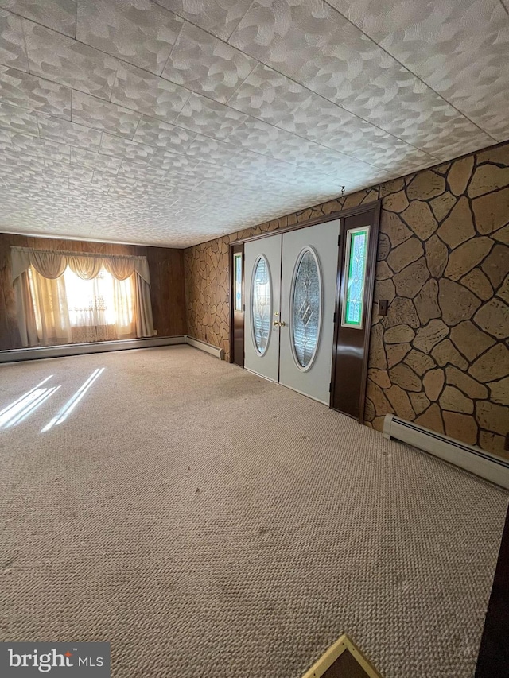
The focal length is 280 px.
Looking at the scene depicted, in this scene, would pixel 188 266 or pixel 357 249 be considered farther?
pixel 188 266

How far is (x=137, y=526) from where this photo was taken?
1.64m

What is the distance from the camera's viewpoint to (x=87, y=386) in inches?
154

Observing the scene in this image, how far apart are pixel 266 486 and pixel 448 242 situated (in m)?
2.31

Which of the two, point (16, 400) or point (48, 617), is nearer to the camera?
point (48, 617)

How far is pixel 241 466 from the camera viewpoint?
7.22 ft

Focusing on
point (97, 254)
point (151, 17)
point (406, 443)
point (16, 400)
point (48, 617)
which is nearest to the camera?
point (151, 17)

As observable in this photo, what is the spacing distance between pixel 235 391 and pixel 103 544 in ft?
7.82

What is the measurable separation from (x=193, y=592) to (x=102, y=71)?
2.38 m

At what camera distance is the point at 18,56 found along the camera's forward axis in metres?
1.13

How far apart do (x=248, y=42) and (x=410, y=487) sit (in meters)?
2.63

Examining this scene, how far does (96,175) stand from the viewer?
7.67 feet

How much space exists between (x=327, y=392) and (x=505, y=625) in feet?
7.47

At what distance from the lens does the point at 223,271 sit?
5141 millimetres

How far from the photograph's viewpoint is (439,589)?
1.30 m

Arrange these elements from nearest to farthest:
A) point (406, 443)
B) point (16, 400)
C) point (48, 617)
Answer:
point (48, 617) < point (406, 443) < point (16, 400)

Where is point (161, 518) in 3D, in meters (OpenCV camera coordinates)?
(-0.57, 1.10, 1.69)

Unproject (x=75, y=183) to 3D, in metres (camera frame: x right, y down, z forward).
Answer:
(-1.64, -1.42, 2.52)

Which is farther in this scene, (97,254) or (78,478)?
(97,254)

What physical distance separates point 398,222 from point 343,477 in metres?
2.19

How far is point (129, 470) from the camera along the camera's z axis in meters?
2.14

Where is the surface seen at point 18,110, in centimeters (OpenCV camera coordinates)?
(-128, -124, 150)

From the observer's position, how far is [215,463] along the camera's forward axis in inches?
87.8
